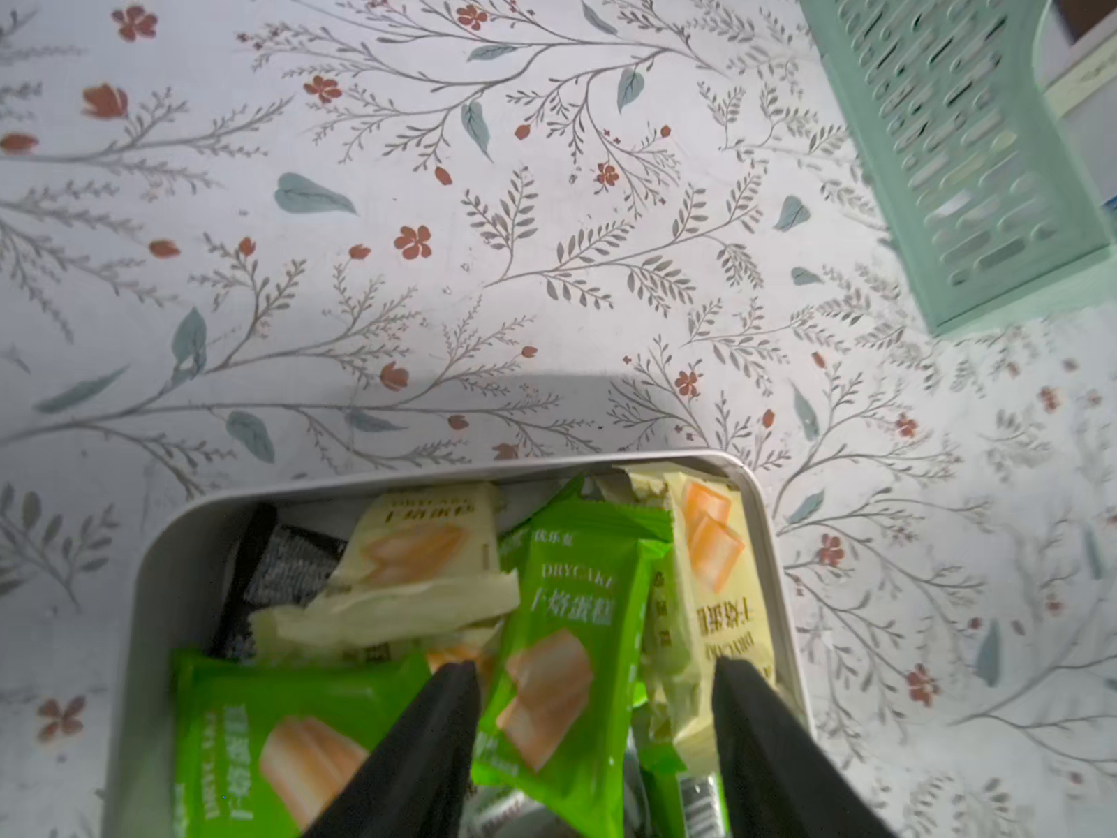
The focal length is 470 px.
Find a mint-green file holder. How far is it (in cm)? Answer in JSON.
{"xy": [1015, 248], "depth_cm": 24.7}
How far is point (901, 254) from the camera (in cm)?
29.8
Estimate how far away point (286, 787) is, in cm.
12.1
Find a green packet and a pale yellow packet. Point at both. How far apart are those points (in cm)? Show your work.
Green packet: pixel (554, 723), depth ≈ 12.8 cm
Pale yellow packet: pixel (424, 533), depth ≈ 14.7 cm
Gap in the image plane ≈ 6.1 cm
Depth gap = 14.7 - 12.8 = 1.9 cm
Straight-line distance = sqrt(gap in the image plane^2 + depth gap^2) = sqrt(6.1^2 + 1.9^2) = 6.4 cm
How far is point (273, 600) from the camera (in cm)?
14.6
